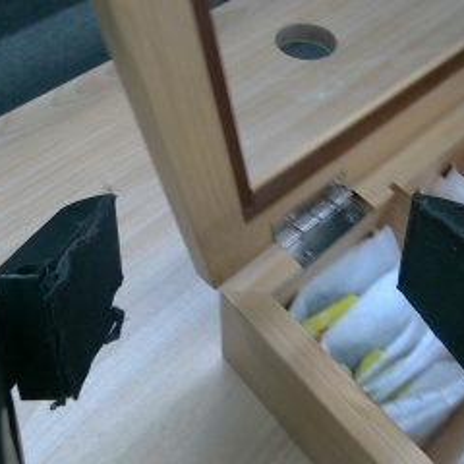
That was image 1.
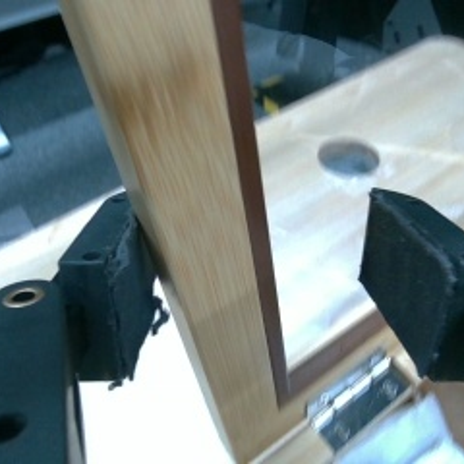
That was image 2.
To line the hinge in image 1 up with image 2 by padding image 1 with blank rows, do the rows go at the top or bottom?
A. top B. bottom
A. top
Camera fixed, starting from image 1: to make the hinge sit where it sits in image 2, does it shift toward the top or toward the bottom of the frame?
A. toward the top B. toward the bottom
B. toward the bottom
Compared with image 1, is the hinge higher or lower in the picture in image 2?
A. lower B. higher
A. lower
